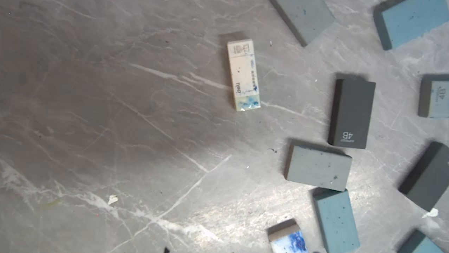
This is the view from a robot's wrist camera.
<question>Planning a pinch grasp on the white eraser at <242, 51>: how wide is it?</question>
<answer>Somewhere near 1.7 cm.</answer>
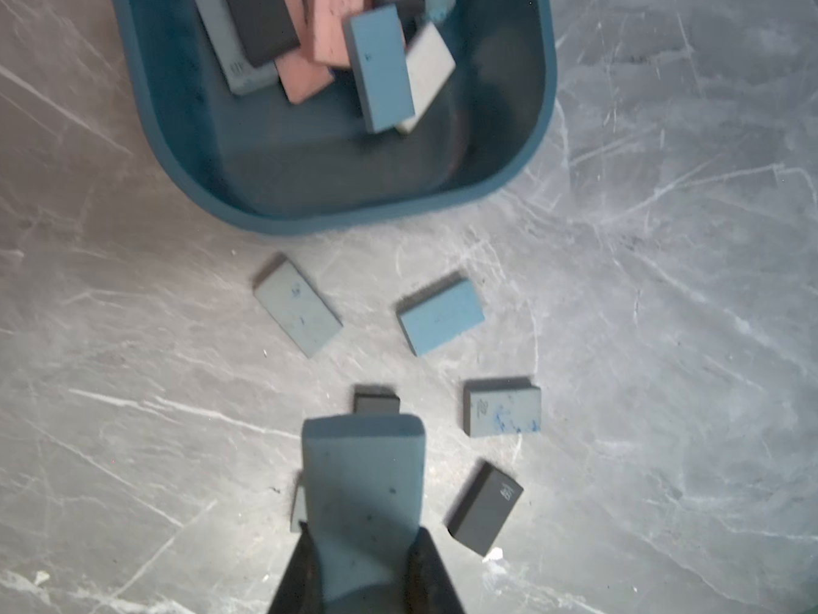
<question>Planning a pinch grasp on the blue eraser at <434, 321>: how wide is it?</question>
<answer>Somewhere near 2.4 cm.</answer>
